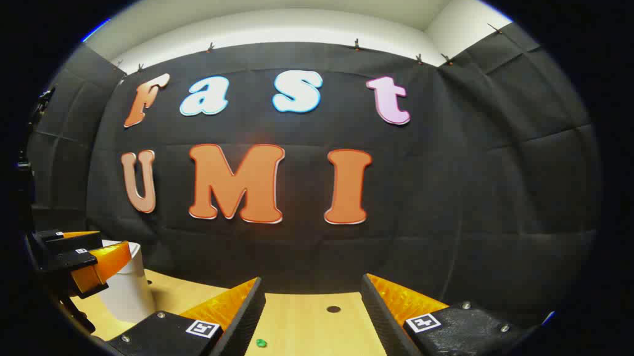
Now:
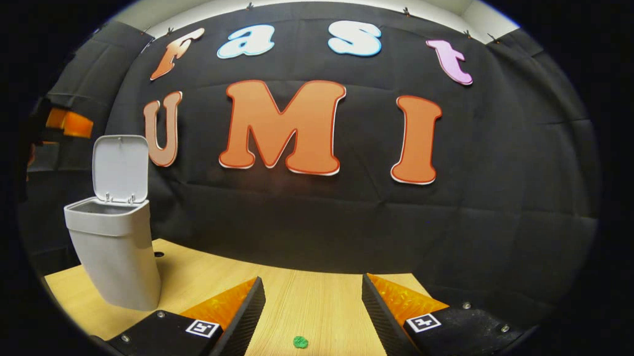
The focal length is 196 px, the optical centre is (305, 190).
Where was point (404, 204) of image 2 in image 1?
[339, 240]
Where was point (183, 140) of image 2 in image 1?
[158, 192]
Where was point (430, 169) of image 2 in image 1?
[360, 211]
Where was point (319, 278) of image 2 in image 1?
[279, 300]
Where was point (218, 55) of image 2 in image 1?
[181, 111]
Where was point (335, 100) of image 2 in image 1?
[275, 161]
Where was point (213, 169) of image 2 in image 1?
[185, 217]
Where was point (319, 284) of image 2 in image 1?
[279, 304]
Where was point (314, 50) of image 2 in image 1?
[261, 108]
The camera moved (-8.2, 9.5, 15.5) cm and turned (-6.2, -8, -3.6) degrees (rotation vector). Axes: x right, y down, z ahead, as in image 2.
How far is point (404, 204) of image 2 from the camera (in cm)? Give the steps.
In image 1: (339, 240)
Lens distortion: too large to triangulate
Depth ≈ 53.1 cm
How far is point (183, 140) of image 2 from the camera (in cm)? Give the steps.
In image 1: (158, 192)
Lens distortion: too large to triangulate
Depth ≈ 57.0 cm
